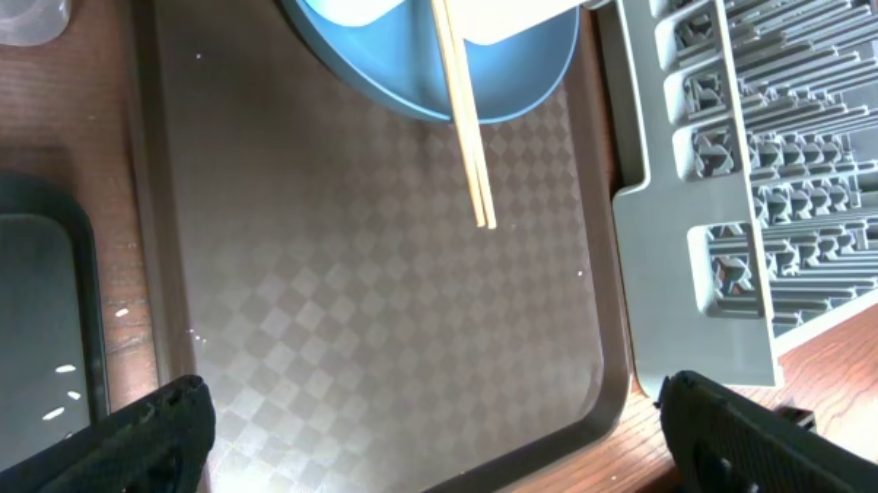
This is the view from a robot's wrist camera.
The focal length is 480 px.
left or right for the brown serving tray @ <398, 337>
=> left
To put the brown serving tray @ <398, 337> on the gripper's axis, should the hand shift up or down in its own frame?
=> down
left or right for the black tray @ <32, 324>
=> left
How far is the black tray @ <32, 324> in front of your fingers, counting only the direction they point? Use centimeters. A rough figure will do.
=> ~8 cm
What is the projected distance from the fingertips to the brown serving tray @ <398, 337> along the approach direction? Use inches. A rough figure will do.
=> ~6 in
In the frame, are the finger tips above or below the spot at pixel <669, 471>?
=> above
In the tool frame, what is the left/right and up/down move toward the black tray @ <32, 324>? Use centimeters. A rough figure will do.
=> 16 cm to the left; 4 cm down
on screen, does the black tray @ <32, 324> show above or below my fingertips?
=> above
